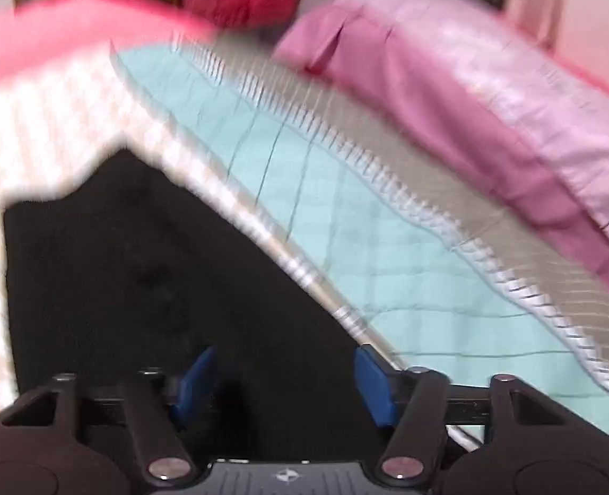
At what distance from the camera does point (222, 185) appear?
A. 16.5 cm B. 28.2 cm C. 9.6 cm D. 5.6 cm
B
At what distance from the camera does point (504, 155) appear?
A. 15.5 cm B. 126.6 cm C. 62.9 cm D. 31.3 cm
C
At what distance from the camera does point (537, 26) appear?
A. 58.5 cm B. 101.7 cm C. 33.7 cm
B
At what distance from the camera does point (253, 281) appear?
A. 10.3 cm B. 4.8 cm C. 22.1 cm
C
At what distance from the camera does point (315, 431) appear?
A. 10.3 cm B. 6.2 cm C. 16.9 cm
C
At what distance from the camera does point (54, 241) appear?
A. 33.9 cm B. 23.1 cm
B
